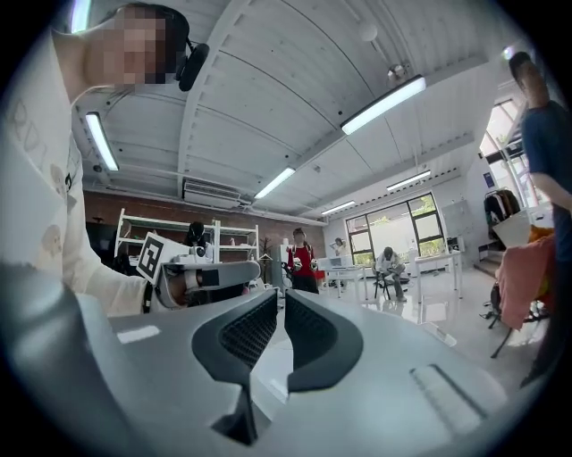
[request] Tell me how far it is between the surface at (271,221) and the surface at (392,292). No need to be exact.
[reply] 4.0 m
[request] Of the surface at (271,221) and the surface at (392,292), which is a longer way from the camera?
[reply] the surface at (271,221)
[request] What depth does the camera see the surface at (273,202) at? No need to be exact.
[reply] 4.2 m
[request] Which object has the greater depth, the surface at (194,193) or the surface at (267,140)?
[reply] the surface at (194,193)
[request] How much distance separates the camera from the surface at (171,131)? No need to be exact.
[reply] 1.4 m
